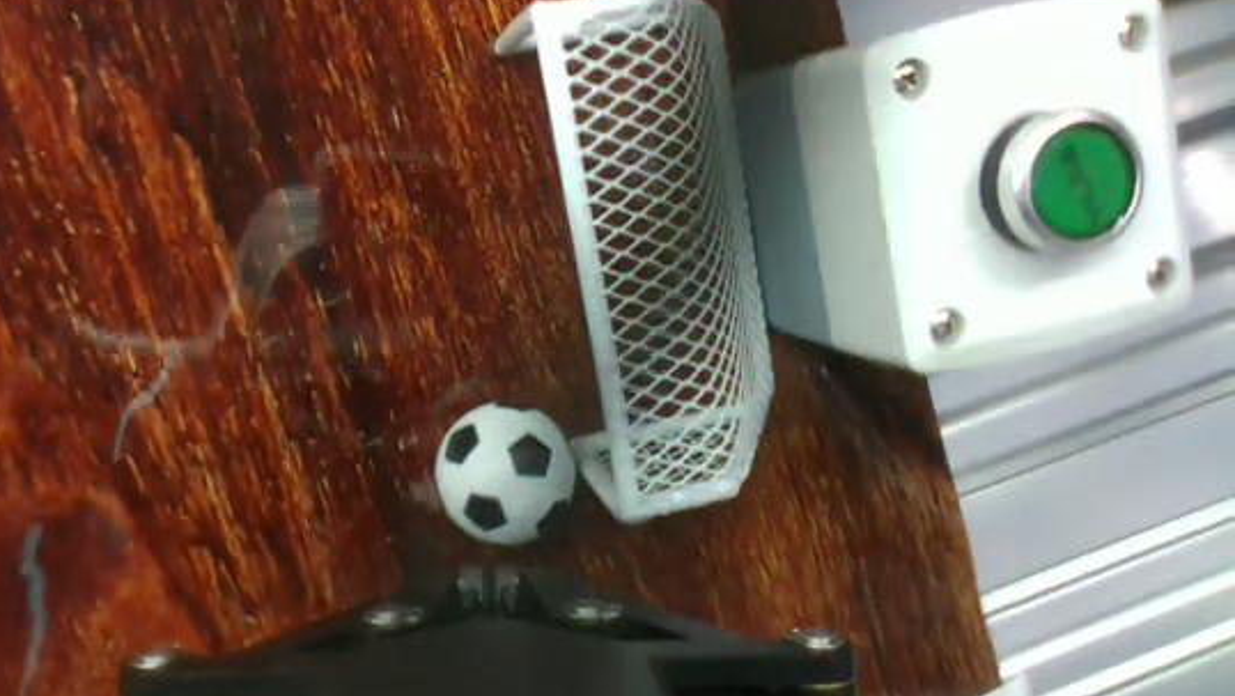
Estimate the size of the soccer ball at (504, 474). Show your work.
True span ≈ 3.4 cm
Opposite edges: (437, 474), (575, 474)
Span in pixels = 575 - 437 = 138 px
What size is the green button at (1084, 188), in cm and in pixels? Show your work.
True span ≈ 2.3 cm
Opposite edges: (1084, 125), (1084, 240)
Span in pixels = 240 - 125 = 115 px
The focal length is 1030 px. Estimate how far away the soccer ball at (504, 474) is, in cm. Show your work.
Depth = focal length · true span / span in pixels = 1030 · 3.4 / 138 = 25.4 cm
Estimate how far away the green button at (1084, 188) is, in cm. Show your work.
Depth = focal length · true span / span in pixels = 1030 · 2.3 / 115 = 20.6 cm
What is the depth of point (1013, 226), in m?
0.209
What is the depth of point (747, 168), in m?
0.277
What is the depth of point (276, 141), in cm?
26.3
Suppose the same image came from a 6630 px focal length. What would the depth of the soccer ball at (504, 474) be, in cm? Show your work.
Depth = focal length · true span / span in pixels = 6630 · 3.4 / 138 = 163.3 cm
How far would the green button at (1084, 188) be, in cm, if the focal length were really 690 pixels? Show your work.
Depth = focal length · true span / span in pixels = 690 · 2.3 / 115 = 13.8 cm
